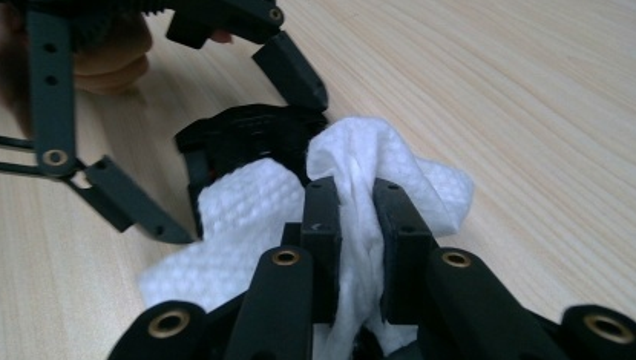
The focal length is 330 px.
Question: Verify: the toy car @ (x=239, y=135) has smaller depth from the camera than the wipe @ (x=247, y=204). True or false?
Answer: false

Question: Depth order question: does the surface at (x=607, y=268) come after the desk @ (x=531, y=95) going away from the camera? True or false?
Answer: false

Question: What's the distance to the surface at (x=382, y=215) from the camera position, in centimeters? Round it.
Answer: 8 cm

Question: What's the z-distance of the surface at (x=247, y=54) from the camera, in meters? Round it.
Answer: 0.23 m

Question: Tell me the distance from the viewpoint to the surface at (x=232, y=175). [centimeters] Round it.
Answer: 11 cm

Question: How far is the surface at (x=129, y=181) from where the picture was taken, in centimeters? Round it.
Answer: 11 cm

